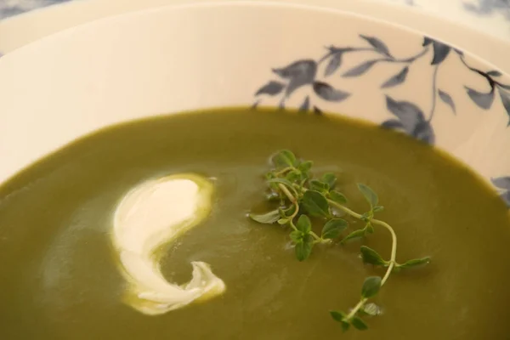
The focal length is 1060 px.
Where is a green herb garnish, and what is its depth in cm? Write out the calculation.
Location: (325, 211)
Edges: (273, 156), (380, 313)
Apparent size = sqrt((380 - 273)^2 + (313 - 156)^2) = 190 px
Real size: about 4.7 cm
Distance = focal length * real size / apparent size = 1060 * 4.7 / 190 = 26.2 cm
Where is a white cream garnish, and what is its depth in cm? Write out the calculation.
Location: (156, 230)
Edges: (158, 314), (165, 178)
Apparent size = sqrt((165 - 158)^2 + (314 - 178)^2) = 136 px
Real size: about 3.4 cm
Distance = focal length * real size / apparent size = 1060 * 3.4 / 136 = 26.5 cm
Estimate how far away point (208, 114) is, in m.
0.302
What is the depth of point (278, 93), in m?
0.303
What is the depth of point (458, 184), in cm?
27.7
